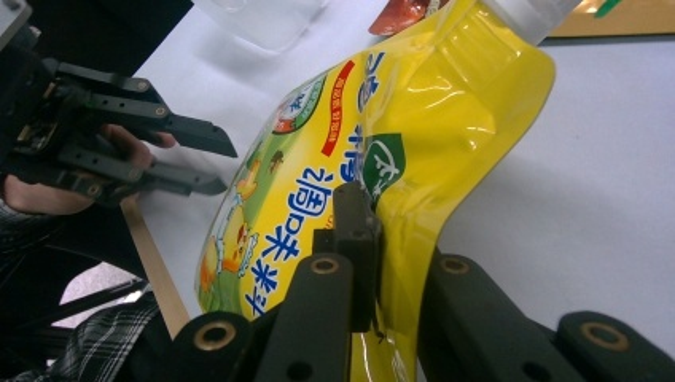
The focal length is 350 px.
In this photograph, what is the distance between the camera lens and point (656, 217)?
0.371 feet

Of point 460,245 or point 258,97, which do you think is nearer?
point 460,245

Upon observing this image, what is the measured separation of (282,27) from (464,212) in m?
0.206

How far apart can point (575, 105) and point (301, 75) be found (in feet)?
0.587

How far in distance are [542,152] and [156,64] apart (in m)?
0.453

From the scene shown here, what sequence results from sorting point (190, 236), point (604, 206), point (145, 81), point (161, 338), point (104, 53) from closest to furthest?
point (604, 206), point (145, 81), point (190, 236), point (161, 338), point (104, 53)

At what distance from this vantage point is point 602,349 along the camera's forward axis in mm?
50

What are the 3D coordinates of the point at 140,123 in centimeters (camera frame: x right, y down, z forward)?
(-12.2, -4.2, 21.4)

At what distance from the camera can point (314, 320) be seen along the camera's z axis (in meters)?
0.057

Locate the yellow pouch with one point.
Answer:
(446,104)

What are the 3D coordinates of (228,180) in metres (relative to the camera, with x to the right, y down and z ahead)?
(-0.078, -0.007, 0.249)

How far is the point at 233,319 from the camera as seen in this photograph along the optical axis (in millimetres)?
57

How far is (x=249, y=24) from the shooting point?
25.8 centimetres

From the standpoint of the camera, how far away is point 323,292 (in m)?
0.064

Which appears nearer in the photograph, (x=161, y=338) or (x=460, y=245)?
(x=460, y=245)

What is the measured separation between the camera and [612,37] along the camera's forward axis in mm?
146

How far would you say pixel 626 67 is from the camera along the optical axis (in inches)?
5.45

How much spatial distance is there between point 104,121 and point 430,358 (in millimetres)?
237
